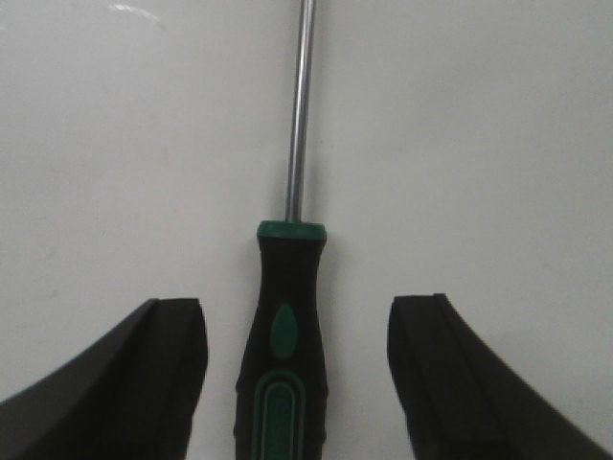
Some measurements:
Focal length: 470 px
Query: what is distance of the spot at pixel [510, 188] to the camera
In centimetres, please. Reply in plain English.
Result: Estimated at 18.9 cm.
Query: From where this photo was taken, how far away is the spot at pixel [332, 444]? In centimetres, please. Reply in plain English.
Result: I'd say 19.0 cm.
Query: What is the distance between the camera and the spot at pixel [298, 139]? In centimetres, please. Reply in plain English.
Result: Maybe 18.8 cm.
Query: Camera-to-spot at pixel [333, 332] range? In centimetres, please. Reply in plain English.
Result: 19.1 cm, roughly.
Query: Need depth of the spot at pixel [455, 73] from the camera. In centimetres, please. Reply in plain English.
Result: Somewhere near 19.0 cm.
